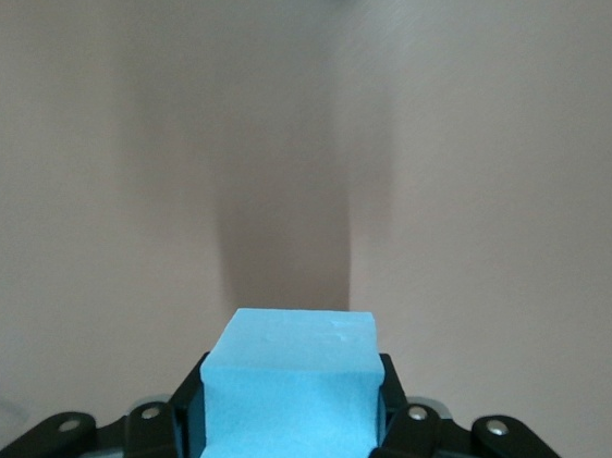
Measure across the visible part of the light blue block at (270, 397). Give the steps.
True size ≈ 5.3 cm
Edge pixels: (205, 396), (377, 400)
Apparent size = √((377 − 205)² + (400 − 396)²) = 172 px
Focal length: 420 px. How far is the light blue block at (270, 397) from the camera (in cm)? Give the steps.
Depth = focal length × true size / apparent size = 420 × 5.3 / 172 = 12.9 cm
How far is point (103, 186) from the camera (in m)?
0.231
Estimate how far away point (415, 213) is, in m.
0.228
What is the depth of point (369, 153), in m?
0.225
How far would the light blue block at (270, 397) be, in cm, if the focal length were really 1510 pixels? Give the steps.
Depth = focal length × true size / apparent size = 1510 × 5.3 / 172 = 46.5 cm
